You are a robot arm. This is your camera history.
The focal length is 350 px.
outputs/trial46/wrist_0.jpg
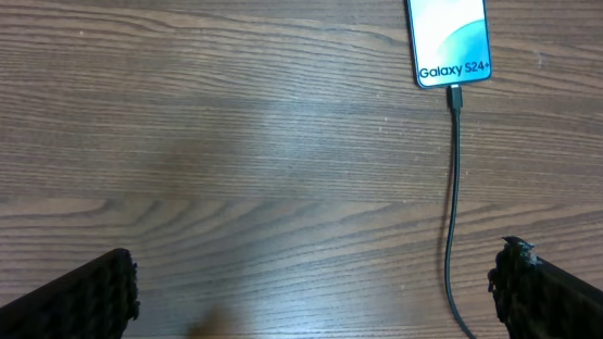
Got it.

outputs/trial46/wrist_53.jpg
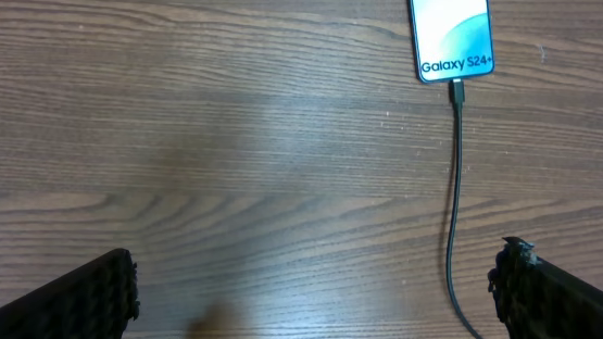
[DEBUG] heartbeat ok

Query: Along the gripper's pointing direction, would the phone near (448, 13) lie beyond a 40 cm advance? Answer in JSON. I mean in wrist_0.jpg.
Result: {"value": false}
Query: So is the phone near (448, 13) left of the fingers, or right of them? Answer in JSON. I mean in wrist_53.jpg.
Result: {"value": "right"}
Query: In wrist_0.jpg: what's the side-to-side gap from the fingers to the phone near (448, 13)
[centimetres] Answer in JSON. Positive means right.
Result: {"right_cm": 13}
